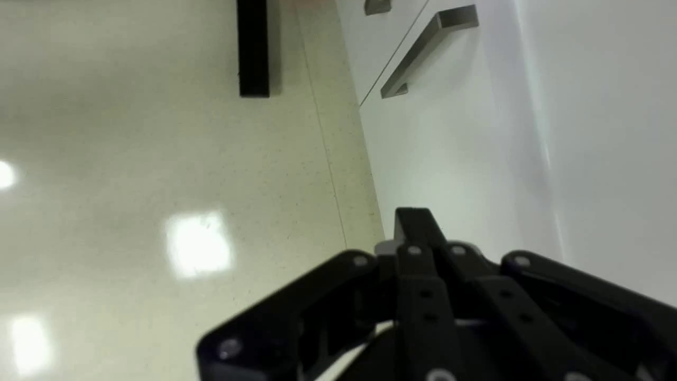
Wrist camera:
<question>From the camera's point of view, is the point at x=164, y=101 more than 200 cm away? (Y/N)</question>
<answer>N</answer>
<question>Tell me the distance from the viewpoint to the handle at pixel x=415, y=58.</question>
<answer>In this image, the depth of the handle at pixel x=415, y=58 is roughly 33.5 cm.</answer>
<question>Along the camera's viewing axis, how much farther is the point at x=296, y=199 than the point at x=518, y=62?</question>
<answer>The additional distance from the camera to the point at x=296, y=199, beyond the point at x=518, y=62, is 85.9 cm.</answer>
